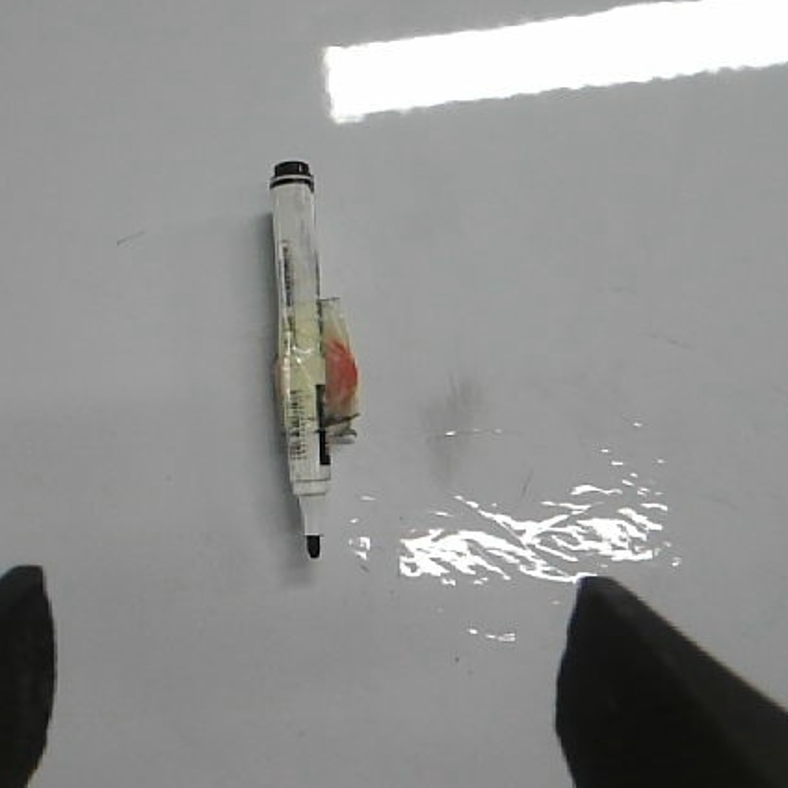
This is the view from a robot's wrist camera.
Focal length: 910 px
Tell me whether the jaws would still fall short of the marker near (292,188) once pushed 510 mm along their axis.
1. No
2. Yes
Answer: 1.
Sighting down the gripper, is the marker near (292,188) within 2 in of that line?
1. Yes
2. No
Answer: 1.
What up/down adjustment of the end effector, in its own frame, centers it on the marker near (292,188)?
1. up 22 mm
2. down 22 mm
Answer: 1.
